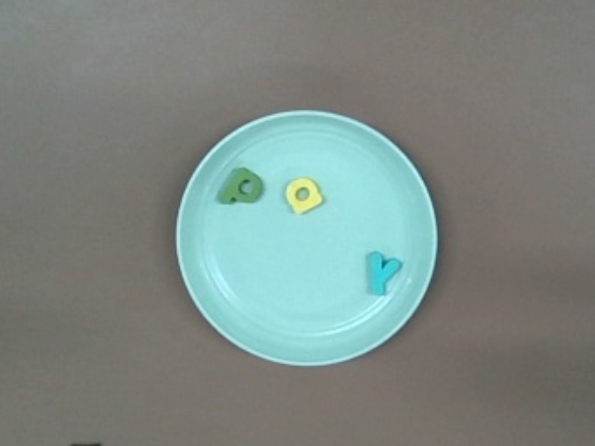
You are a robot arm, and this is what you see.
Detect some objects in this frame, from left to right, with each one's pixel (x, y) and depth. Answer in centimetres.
1. green letter: [244, 186]; 53.0 cm
2. yellow letter: [303, 195]; 53.3 cm
3. turquoise plate: [305, 238]; 54.0 cm
4. blue letter: [380, 270]; 53.8 cm

